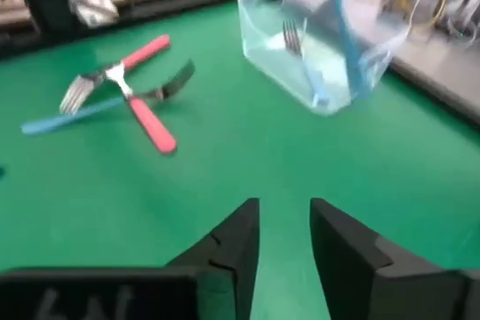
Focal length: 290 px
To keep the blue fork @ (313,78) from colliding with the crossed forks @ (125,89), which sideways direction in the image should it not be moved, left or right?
left
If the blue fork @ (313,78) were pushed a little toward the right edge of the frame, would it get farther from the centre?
yes
